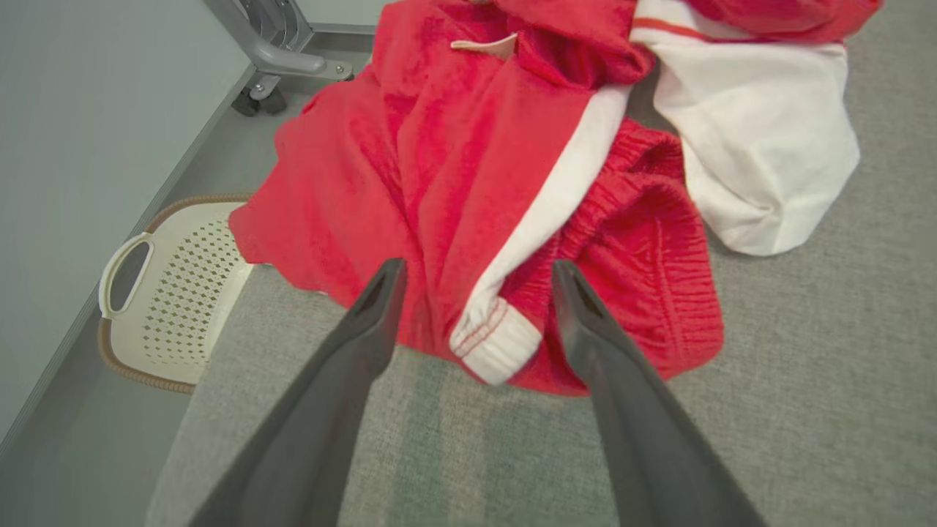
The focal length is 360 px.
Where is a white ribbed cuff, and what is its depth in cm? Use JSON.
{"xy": [498, 344], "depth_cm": 9.6}
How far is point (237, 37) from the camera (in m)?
0.645
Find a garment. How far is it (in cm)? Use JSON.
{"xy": [308, 212], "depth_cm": 16.9}
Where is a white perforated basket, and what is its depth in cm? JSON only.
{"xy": [176, 293], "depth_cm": 51.4}
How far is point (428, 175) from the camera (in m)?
0.136
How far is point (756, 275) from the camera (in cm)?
13.2
